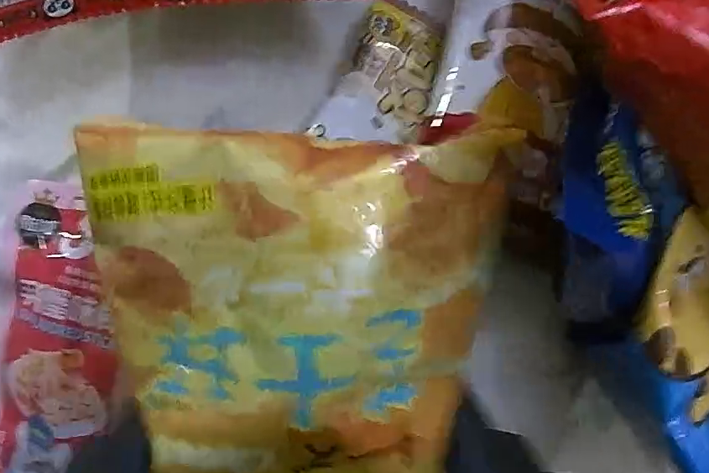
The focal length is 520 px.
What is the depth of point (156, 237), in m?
0.079
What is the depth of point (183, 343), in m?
0.082
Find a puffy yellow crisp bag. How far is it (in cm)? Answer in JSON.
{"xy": [292, 286], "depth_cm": 7.8}
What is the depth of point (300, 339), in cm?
7.9
